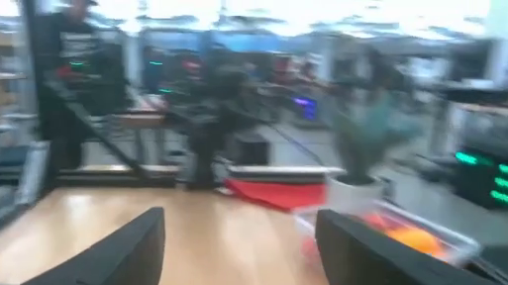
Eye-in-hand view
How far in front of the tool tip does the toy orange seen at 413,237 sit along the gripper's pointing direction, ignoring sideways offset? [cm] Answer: 23.0 cm
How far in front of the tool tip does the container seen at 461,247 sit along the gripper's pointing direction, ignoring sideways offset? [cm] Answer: 23.6 cm
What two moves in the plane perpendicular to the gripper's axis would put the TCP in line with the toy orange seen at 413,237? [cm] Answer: 23.0 cm right / 14.5 cm down
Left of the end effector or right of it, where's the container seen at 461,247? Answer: Right
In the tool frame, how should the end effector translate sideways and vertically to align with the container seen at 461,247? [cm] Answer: 29.8 cm right / 16.5 cm down
